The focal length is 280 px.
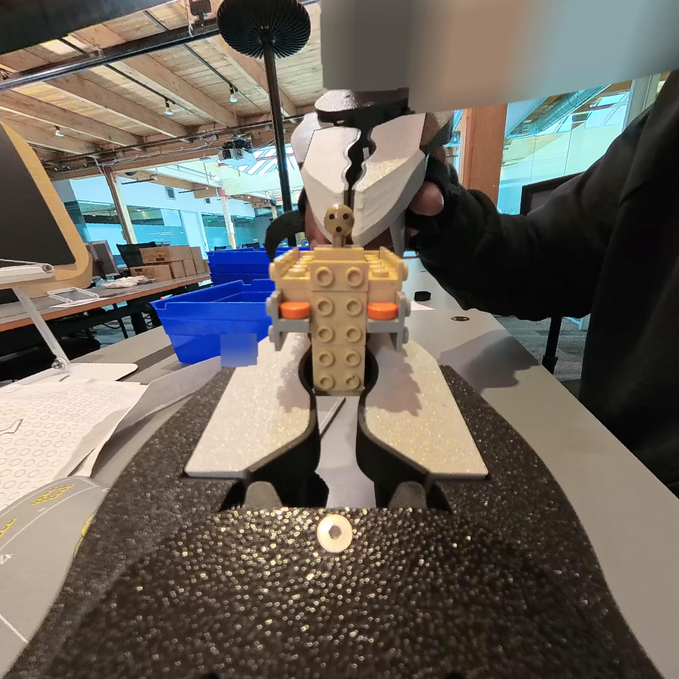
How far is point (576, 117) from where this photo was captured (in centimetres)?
379.9

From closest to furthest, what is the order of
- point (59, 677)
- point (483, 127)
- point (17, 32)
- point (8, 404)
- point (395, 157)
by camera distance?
point (59, 677), point (395, 157), point (8, 404), point (483, 127), point (17, 32)

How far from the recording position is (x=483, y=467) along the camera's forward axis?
0.064 meters

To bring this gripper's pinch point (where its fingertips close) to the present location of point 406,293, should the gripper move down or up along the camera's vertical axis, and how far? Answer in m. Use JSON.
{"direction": "up", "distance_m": 0.145}

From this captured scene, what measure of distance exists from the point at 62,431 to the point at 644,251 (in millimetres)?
517

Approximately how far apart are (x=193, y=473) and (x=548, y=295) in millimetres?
389

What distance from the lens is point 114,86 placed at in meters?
4.387

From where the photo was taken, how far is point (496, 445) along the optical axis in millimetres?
68

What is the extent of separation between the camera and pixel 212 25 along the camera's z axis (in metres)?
2.828

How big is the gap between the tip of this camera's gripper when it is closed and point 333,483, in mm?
137

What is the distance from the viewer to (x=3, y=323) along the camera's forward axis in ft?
4.016

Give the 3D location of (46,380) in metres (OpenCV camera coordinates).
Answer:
(-0.426, 0.060, 0.413)

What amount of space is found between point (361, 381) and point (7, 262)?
1.815 feet

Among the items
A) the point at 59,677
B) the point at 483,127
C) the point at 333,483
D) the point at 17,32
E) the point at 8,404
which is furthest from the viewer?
the point at 17,32

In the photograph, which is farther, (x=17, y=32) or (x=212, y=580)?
(x=17, y=32)

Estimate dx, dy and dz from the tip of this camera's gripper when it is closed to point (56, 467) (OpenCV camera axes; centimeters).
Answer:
(-22.0, 11.1, 8.0)

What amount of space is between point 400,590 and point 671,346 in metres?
0.290

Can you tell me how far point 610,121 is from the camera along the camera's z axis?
3526mm

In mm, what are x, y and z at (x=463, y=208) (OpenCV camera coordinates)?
(110, -116, 252)

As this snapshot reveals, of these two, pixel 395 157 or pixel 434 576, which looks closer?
pixel 434 576

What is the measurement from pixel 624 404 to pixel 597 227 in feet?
0.575

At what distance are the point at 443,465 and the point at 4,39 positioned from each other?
381.7 cm

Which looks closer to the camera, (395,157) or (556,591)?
(556,591)

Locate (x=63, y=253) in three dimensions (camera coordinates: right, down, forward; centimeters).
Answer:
(-43.0, -13.5, 44.4)

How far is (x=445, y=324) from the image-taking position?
54.5 centimetres

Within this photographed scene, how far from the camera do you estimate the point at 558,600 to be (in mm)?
42

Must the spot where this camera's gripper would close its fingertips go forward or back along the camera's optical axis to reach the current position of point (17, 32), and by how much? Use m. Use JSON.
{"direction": "forward", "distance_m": 1.846}
